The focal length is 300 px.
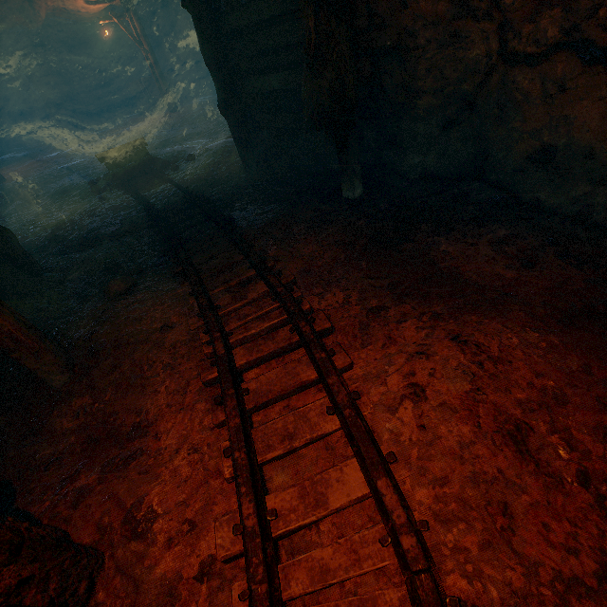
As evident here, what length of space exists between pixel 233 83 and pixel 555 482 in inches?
255

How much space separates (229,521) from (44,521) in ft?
4.23

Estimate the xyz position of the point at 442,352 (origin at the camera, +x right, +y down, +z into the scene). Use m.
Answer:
(0.96, 0.34, 2.10)

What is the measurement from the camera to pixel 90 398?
2703 millimetres

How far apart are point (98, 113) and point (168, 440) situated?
27318 mm

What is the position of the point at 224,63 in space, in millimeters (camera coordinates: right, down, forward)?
(-1305, -3961, 5000)

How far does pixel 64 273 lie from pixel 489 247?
564cm

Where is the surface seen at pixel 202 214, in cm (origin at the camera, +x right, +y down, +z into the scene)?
(-167, -147, 502)

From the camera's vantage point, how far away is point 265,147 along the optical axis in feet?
18.4

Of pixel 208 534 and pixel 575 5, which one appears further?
pixel 575 5

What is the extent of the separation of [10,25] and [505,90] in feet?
68.6

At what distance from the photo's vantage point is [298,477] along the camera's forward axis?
6.03 feet

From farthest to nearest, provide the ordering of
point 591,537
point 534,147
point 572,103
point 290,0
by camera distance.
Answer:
point 290,0 > point 534,147 > point 572,103 > point 591,537

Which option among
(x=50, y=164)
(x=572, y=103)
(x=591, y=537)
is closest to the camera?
(x=591, y=537)

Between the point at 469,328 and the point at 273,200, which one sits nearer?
the point at 469,328

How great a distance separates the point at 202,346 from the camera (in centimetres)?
277

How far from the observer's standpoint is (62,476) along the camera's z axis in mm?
2227

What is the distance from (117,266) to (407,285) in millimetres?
3954

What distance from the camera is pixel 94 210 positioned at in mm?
6344

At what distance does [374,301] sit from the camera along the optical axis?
2.91 metres

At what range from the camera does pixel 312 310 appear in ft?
9.53

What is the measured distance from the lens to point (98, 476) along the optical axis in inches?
83.0
